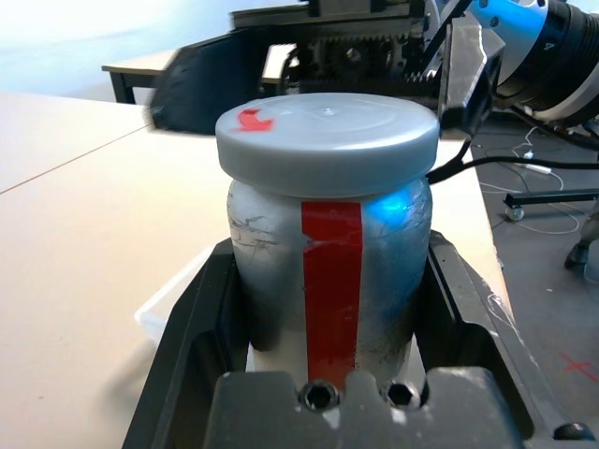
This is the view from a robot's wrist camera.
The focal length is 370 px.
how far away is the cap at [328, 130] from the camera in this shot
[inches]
3.1in
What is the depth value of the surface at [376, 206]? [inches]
3.1in
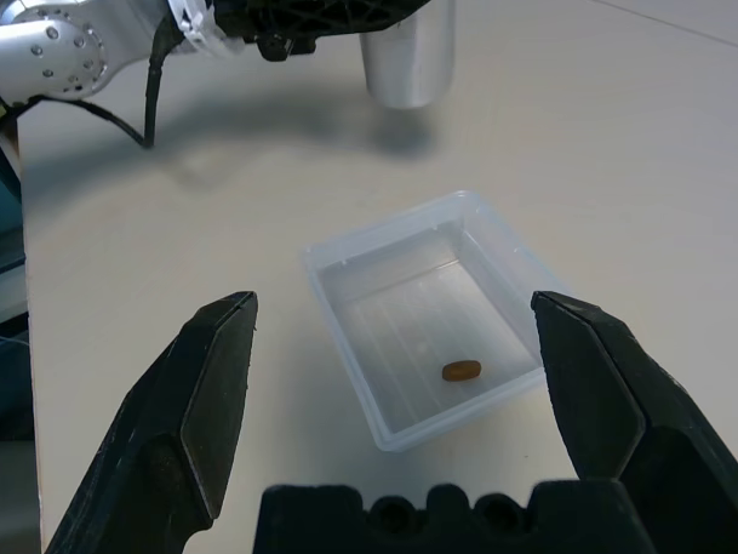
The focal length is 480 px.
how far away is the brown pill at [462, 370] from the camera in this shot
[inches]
9.7in
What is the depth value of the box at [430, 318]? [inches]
10.9in
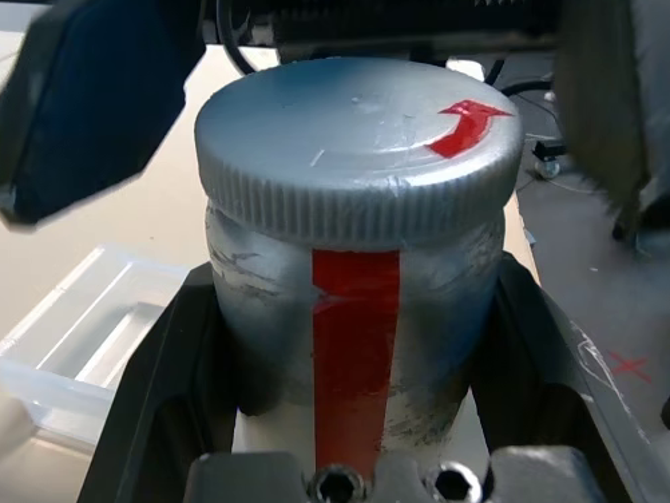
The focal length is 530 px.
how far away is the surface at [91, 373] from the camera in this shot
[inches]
10.6in
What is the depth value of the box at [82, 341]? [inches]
11.0in
